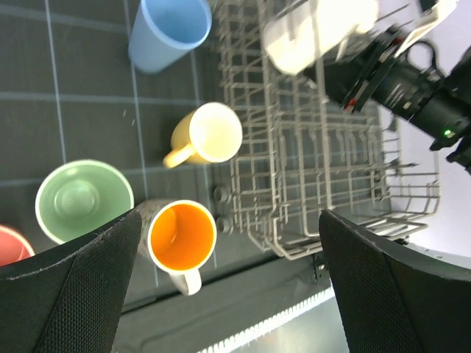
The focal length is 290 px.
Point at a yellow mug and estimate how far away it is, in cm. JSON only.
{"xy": [207, 137], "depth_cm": 39.5}
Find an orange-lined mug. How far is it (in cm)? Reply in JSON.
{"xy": [179, 234], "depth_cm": 44.1}
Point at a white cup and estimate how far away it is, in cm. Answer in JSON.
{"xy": [288, 38], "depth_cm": 37.4}
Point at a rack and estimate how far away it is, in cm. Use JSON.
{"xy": [311, 157], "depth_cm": 64.4}
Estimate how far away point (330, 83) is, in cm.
38.3
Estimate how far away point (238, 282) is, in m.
0.523
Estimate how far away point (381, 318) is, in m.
0.087
